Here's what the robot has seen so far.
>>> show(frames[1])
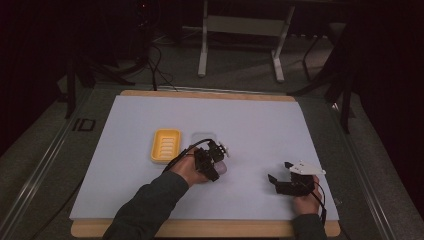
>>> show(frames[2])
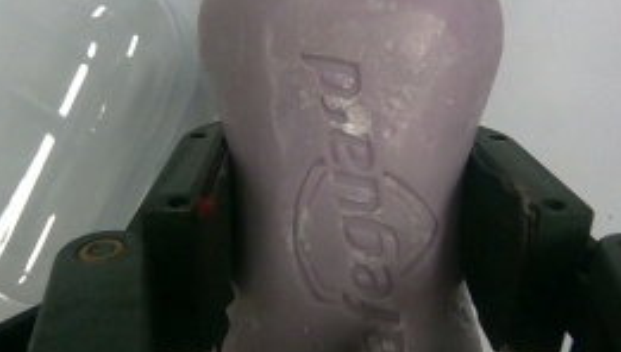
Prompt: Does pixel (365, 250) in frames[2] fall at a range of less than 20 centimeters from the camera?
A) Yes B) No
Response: A

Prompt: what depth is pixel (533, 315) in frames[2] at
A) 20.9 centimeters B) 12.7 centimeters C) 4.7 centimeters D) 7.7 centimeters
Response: D

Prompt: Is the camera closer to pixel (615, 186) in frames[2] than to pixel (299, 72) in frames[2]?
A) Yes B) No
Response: B

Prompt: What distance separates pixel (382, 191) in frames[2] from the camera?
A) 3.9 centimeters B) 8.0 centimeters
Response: B

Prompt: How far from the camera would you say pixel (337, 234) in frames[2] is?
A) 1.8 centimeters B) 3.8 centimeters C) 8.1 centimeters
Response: C

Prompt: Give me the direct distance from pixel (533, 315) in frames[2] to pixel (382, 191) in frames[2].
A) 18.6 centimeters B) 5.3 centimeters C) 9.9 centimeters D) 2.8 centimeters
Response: D

